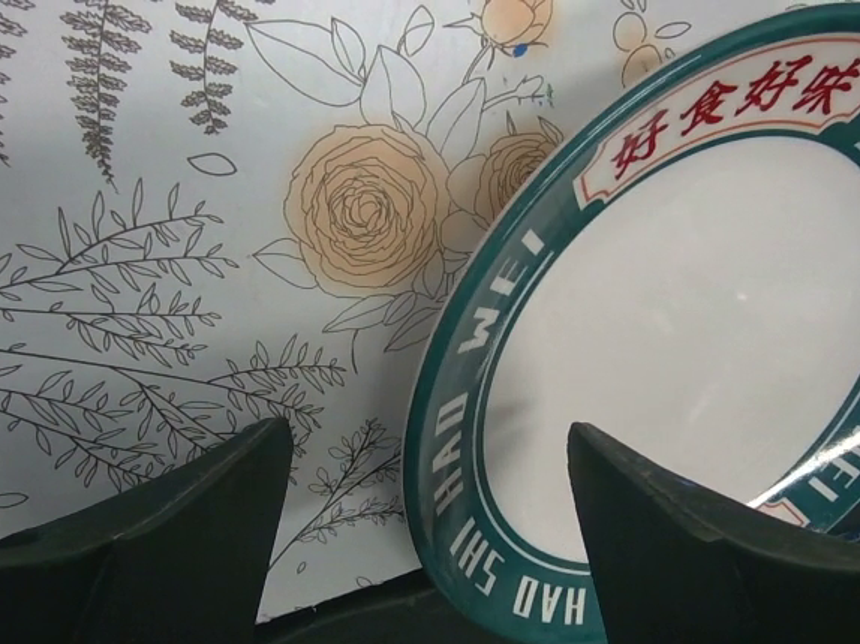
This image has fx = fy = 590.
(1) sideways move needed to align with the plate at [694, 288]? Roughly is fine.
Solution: Should be 8 cm to the right.
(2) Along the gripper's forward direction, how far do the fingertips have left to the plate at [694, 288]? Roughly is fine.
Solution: 5 cm ahead.
